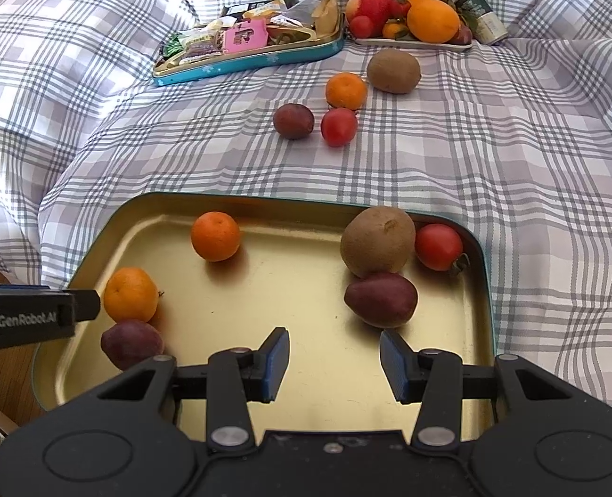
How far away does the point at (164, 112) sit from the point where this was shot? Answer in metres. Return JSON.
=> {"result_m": 0.421}
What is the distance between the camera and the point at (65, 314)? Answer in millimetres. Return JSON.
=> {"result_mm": 132}
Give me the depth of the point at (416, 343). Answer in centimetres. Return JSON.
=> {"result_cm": 21.9}
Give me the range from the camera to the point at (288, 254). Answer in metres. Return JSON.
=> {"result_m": 0.274}
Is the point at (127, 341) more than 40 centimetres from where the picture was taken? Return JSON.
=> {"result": false}
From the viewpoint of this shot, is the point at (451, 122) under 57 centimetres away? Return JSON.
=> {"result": true}
